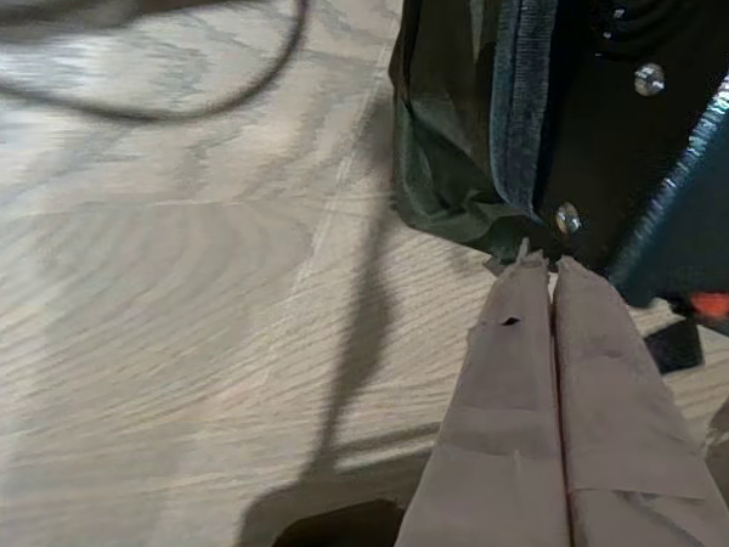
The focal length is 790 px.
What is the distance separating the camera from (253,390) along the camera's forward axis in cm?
41.8

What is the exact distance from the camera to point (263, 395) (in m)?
0.42

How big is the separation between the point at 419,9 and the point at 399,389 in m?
0.23

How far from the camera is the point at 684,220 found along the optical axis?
0.763 ft

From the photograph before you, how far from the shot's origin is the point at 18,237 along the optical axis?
0.32m

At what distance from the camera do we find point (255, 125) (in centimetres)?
33.4

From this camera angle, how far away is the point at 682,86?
216mm

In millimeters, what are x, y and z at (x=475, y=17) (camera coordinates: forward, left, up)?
(284, -39, 90)

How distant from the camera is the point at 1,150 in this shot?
0.987 feet

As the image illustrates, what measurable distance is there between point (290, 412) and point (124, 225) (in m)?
0.15

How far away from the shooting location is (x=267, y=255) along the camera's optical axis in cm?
37.3

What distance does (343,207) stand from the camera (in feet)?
1.23

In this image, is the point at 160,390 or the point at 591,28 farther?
the point at 160,390

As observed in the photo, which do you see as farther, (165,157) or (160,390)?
(160,390)

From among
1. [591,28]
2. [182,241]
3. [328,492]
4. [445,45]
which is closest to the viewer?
[591,28]

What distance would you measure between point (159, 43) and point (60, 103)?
4.1 centimetres

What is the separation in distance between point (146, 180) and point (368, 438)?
0.22 meters

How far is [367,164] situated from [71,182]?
0.12 m

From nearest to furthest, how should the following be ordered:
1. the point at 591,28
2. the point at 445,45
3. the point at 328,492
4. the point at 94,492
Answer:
1. the point at 591,28
2. the point at 445,45
3. the point at 94,492
4. the point at 328,492

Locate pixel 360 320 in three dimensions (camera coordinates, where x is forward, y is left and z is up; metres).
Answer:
(0.420, 0.002, -0.025)

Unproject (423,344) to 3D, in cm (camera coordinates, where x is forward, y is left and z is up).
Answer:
(45.3, -3.3, -4.1)

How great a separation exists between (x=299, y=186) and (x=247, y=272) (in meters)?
0.05
